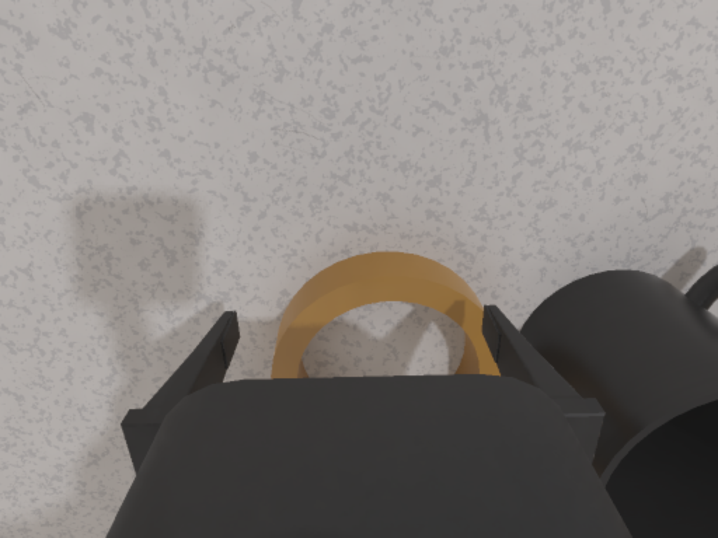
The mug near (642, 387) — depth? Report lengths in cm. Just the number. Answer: 15.5
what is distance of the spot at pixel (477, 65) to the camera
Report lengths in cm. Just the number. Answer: 17.4
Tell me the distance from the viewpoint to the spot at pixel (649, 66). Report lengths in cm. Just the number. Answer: 17.7
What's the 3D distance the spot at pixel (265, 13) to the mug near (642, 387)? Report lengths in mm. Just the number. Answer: 175
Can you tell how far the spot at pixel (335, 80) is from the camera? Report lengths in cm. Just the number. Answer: 17.3
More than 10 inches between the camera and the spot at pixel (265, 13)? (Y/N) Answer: N
